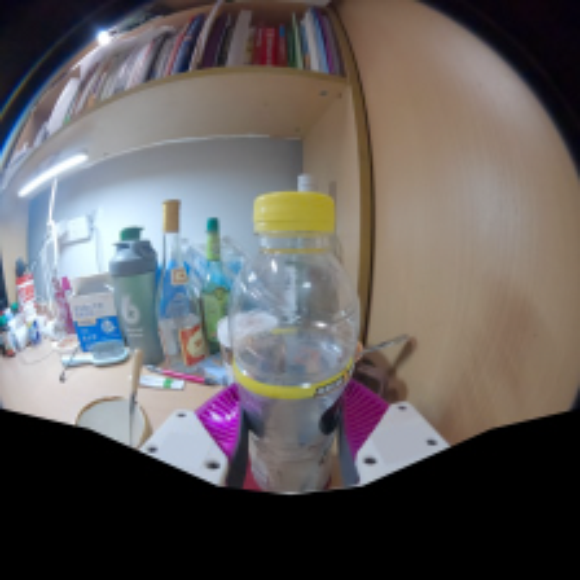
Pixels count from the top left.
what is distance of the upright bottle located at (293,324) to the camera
79 mm.
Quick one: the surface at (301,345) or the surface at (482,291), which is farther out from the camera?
The surface at (482,291).
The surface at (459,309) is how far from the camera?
158 mm.
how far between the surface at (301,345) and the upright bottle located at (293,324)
8 mm.
